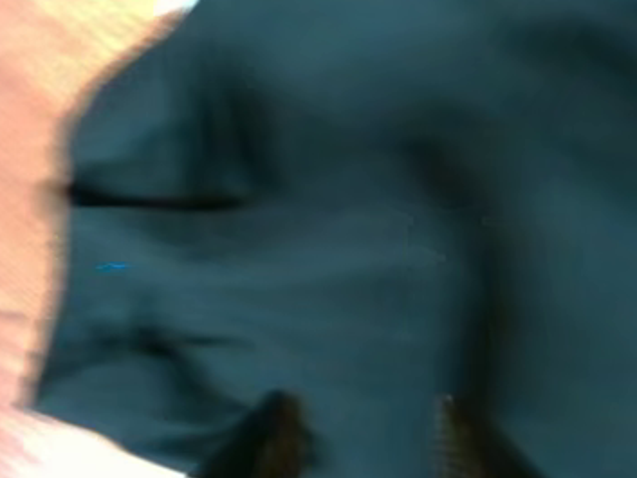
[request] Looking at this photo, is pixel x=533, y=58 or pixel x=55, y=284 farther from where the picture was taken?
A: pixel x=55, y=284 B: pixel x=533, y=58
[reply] A
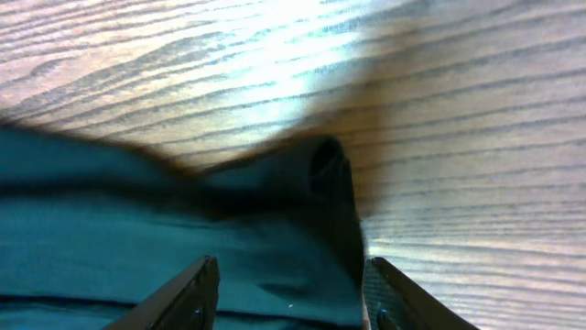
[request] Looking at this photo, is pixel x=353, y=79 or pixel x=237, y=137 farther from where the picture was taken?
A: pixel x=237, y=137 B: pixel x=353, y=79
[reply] A
